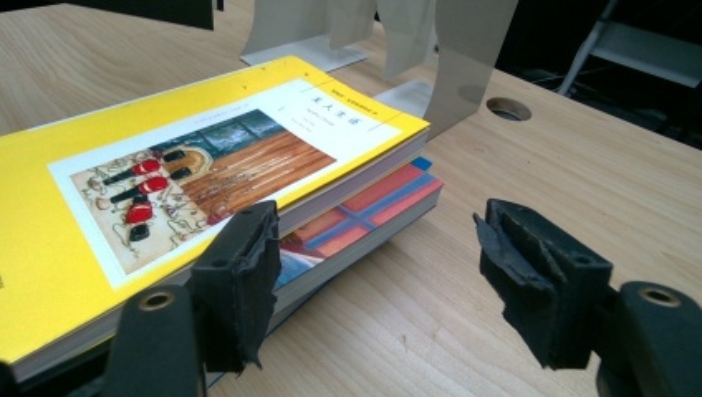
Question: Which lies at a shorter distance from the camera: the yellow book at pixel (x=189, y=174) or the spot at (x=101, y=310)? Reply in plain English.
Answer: The nearer to the camera, of the yellow book at pixel (x=189, y=174) and the spot at (x=101, y=310), is the spot at (x=101, y=310).

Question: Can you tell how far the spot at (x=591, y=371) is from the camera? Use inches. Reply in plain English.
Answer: Relative to the camera, the spot at (x=591, y=371) sits at a depth of 7.7 in.

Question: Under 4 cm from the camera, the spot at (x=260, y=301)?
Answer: no

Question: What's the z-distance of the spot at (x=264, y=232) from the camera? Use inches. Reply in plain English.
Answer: The estimated depth of the spot at (x=264, y=232) from the camera is 3.5 in.

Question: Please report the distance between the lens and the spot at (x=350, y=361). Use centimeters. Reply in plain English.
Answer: Along the camera's viewing axis, the spot at (x=350, y=361) is 18.9 cm out.

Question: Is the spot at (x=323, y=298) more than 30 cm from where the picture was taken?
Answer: no

